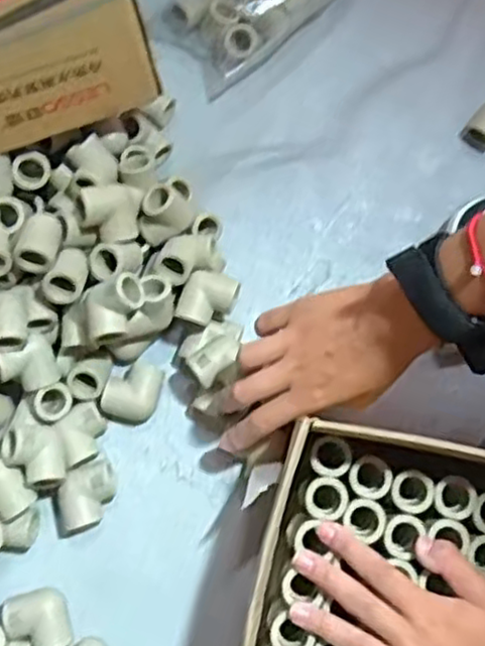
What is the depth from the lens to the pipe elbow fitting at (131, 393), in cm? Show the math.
Edges: (140, 361), (122, 424)
Actual span across the line of sight ~ 5.1 cm
Apparent span = sqrt((140 - 122)**2 + (424 - 361)**2) = 66 px
Focal length ~ 700 px
Distance from the camera = focal length * actual span / apparent span = 700 * 5.1 / 66 = 54.1 cm
